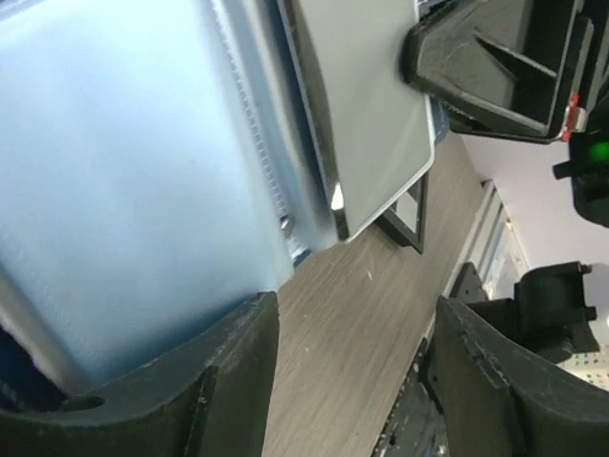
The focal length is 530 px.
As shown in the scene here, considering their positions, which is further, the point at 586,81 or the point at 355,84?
the point at 586,81

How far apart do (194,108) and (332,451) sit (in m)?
0.319

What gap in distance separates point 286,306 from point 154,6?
286 mm

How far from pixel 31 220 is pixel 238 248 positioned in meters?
0.048

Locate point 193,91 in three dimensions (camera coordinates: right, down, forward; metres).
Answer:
(-0.023, -0.029, 0.115)

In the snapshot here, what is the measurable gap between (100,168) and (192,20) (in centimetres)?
3.5

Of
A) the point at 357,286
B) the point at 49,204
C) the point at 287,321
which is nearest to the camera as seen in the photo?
the point at 49,204

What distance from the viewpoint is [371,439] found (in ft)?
1.347

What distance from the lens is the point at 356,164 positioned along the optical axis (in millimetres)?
154

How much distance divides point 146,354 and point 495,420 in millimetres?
78

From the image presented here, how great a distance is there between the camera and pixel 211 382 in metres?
0.085

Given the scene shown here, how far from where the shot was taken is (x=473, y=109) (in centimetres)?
18.7

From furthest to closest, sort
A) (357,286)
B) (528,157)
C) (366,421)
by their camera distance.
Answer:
1. (528,157)
2. (357,286)
3. (366,421)

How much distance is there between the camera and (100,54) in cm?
10.0

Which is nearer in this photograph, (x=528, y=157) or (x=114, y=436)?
(x=114, y=436)

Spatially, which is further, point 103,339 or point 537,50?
point 537,50

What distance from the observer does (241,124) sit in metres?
0.126

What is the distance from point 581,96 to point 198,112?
0.165m

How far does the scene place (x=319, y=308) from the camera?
1.307ft

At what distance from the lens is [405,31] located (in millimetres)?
156

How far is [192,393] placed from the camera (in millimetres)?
80

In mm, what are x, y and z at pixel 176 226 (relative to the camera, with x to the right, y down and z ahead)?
(-28, 0, 120)

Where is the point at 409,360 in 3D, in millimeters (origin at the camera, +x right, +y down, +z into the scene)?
(98, 122, 481)
